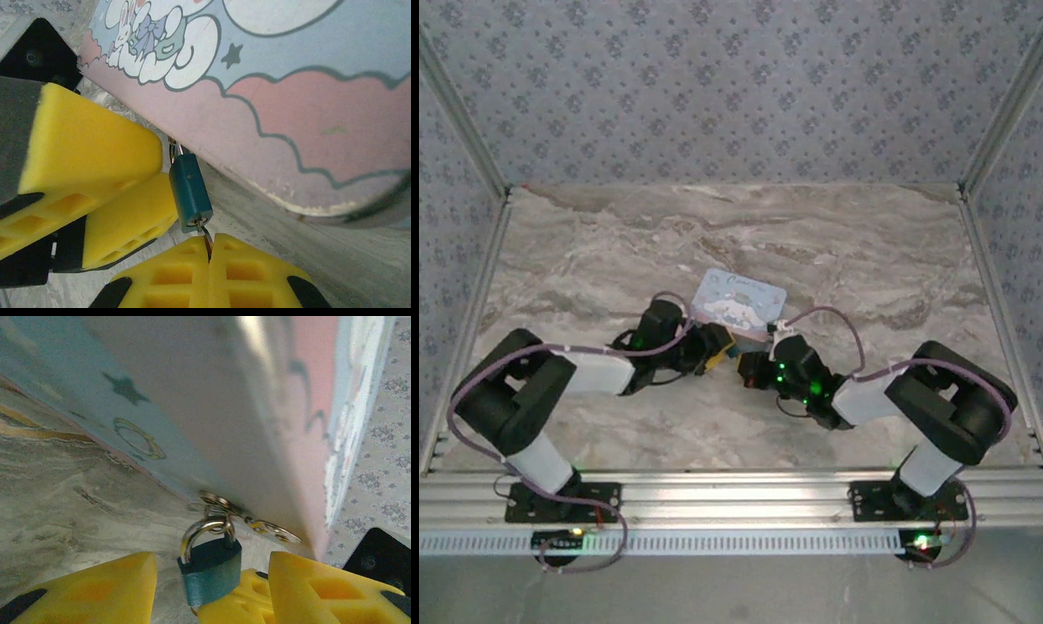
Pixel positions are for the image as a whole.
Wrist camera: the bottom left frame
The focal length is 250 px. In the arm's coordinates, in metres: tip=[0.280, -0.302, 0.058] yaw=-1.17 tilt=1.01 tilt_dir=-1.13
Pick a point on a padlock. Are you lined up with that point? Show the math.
Padlock: pixel (208, 565)
Spot straight below the gripper: (197, 558)
Gap right in the picture ≈ 0.002 m
Gap up in the picture ≈ -0.003 m
Picture right, in the arm's axes = (cos(yaw), sin(yaw)) = (cos(-1.17), sin(-1.17)) = (0.390, -0.921)
Picture up, in the arm's axes = (-sin(yaw), cos(yaw)) = (0.921, 0.390)
Move = gap right × picture right + gap up × picture up = 0.002 × (0.390, -0.921) + (-0.003) × (0.921, 0.390) = (-0.002, -0.003) m
New position = tip + move = (0.280, -0.302) + (-0.002, -0.003) = (0.278, -0.305) m
Distance to move = √((-0.002)² + (-0.003)²) = 0.004 m
Lined up (within 0.02 m)? 0.004 < 0.02, so yes
